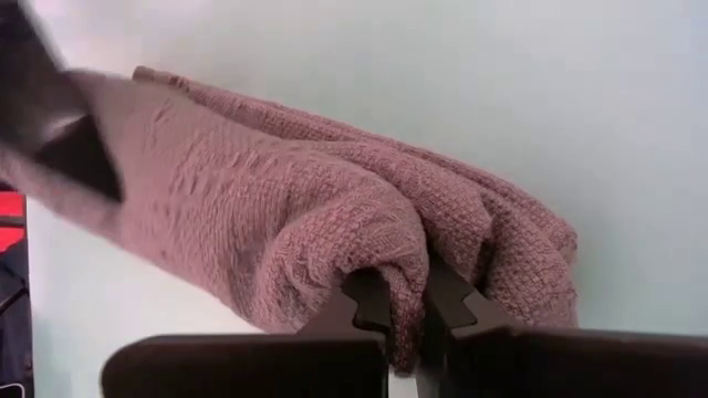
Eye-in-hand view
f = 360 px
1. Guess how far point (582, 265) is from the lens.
It's 3.9 inches away.
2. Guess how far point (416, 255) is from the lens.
It's 3.6 inches away.
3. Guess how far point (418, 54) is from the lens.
It's 4.6 inches away.
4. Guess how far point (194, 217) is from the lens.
It's 4.8 inches away.
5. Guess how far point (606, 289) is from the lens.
It's 3.8 inches away.
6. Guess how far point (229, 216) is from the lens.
It's 4.6 inches away.
